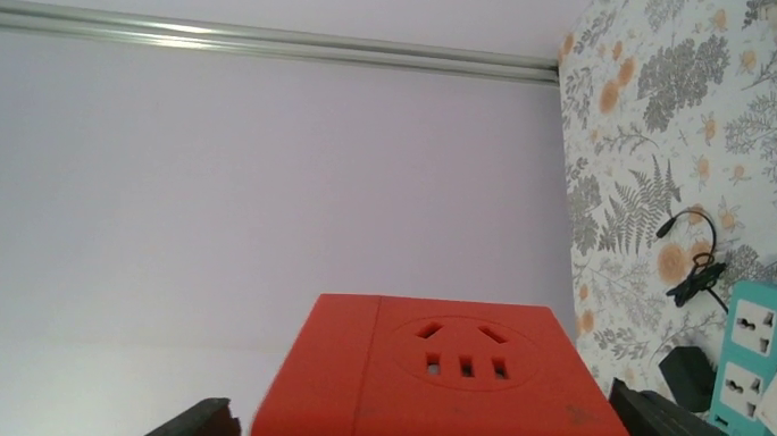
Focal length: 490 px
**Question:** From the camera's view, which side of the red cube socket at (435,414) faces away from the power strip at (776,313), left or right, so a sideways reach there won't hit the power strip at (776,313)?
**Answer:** left

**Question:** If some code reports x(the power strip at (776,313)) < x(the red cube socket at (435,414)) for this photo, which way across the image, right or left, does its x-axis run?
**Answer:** left

